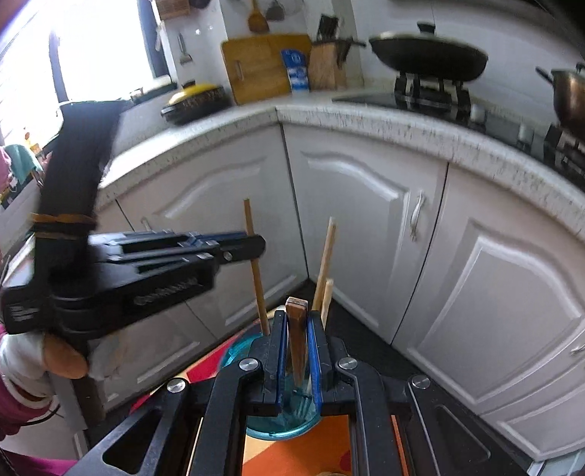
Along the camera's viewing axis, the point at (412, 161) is 353 millimetres out.
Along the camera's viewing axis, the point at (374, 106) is 412 millimetres out.
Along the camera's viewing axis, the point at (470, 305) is 366 millimetres out.
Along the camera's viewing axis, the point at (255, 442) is 222 millimetres out.
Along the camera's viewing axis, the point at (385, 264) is 551 millimetres out.
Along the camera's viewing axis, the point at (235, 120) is 497 millimetres out.
